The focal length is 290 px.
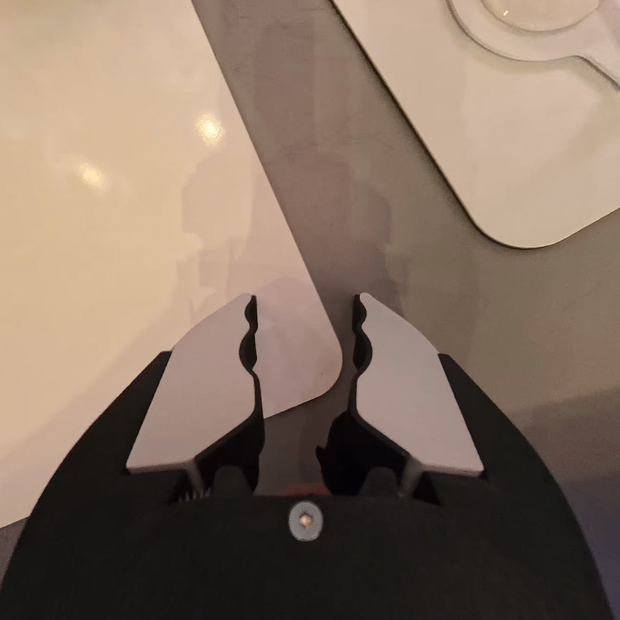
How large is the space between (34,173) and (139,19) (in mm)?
101

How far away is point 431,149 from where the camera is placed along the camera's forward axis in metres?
0.147

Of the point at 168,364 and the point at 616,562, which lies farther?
the point at 616,562

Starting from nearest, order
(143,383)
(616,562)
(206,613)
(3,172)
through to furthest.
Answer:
(206,613) → (143,383) → (616,562) → (3,172)

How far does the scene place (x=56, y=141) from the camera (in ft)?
0.524

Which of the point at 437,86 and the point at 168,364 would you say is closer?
the point at 168,364

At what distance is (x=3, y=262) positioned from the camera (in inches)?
6.20

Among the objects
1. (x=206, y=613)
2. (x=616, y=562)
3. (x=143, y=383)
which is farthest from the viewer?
(x=616, y=562)

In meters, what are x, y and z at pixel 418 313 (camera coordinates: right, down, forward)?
(0.053, 0.002, 0.145)

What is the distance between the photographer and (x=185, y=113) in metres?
0.157

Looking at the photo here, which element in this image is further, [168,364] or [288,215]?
[288,215]

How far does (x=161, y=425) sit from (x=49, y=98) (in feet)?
0.658

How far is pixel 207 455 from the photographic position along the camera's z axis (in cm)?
6.2

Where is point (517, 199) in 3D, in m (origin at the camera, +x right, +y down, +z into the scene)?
(0.099, -0.053, 0.143)

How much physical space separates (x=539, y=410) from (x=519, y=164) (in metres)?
0.117

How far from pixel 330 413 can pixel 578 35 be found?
210mm

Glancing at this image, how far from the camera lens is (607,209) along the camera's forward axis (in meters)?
0.139

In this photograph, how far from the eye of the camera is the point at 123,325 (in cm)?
15.2

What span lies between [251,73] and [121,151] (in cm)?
8.0

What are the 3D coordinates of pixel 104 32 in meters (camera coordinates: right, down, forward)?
(-0.112, -0.150, 0.162)

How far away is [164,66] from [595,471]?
294mm

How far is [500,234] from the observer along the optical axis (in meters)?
0.142

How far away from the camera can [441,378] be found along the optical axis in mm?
84
